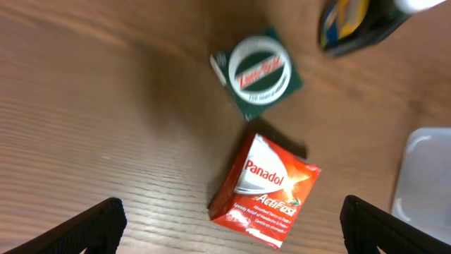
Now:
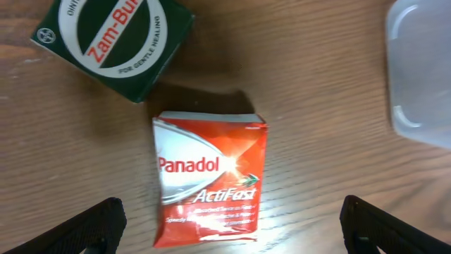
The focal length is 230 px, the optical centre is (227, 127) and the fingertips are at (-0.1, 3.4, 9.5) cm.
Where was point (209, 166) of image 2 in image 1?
[276, 180]
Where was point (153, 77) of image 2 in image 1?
[263, 110]
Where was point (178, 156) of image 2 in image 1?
[261, 165]
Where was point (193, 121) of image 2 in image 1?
[278, 147]
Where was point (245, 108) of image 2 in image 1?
[301, 154]
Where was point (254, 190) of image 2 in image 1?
[295, 211]
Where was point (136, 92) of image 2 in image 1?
[249, 113]
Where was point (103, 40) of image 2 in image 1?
[249, 76]
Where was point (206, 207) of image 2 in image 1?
[261, 207]
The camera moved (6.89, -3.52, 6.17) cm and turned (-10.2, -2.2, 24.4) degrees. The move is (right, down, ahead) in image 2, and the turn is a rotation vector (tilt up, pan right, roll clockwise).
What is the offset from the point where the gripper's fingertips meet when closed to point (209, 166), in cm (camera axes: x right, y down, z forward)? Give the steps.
In image 1: (276, 180)
Lens distortion: small
Without the rotation = (276, 180) rotated by (10.2, 2.2, -24.4) degrees = (293, 113)
Disparity in x = 293 - 209 = 84 px
Pixels from centre = 293 - 227 = 66 px
Depth = (focal length * move right - pixels from centre * move ahead) / disparity = (230 * 6.89 - 66 * 6.17) / 84 = (1584.7 - 407.22) / 84 = 1177.48 / 84 = 14.0 cm
Right of the camera = (x - centre x) * depth / focal length = (209 - 227) * 14.0 / 230 = -1.1 cm
Down from the camera = (y - centre y) * depth / focal length = (166 - 127) * 14.0 / 230 = 2.4 cm
From the fingertips = (right, down, depth) - fingertips = (-1.1, 2.4, 14.0) - (-0.1, 3.4, 9.5) = (-1.0, -1.0, 4.5) cm
Is that point where the fingertips would close? no
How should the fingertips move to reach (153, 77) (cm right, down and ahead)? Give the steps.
In image 1: (263, 110)
Lens distortion: small
Without the rotation = (263, 110) rotated by (10.2, 2.2, -24.4) degrees = (254, 53)
Disparity in x = 254 - 153 = 101 px
Pixels from centre = 254 - 227 = 27 px
Depth = (focal length * move right - pixels from centre * move ahead) / disparity = (230 * 6.89 - 27 * 6.17) / 101 = (1584.7 - 166.59) / 101 = 1418.11 / 101 = 14.0 cm
Right of the camera = (x - centre x) * depth / focal length = (153 - 227) * 14.0 / 230 = -4.5 cm
Down from the camera = (y - centre y) * depth / focal length = (77 - 127) * 14.0 / 230 = -3.0 cm
From the fingertips = (right, down, depth) - fingertips = (-4.5, -3.0, 14.0) - (-0.1, 3.4, 9.5) = (-4.4, -6.4, 4.5) cm
Is that point where the fingertips would close? no
